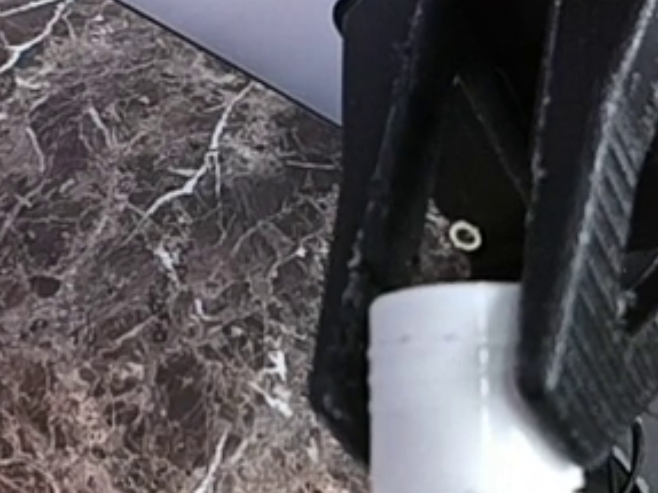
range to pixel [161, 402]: 0.383m
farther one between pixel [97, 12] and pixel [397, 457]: pixel [97, 12]
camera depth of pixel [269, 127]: 0.593m
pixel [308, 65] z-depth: 0.687m
